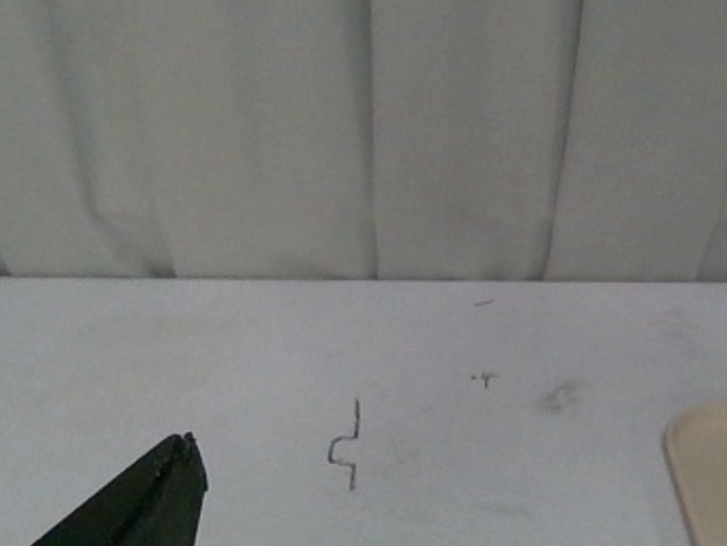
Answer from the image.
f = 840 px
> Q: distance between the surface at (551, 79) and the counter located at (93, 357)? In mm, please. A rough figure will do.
331
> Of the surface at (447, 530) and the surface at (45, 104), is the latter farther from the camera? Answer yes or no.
yes
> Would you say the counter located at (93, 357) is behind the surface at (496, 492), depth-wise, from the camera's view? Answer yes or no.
yes
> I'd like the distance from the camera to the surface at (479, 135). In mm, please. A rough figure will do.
511
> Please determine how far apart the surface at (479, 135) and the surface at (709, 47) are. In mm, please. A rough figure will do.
143
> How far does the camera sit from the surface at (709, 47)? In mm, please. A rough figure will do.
465
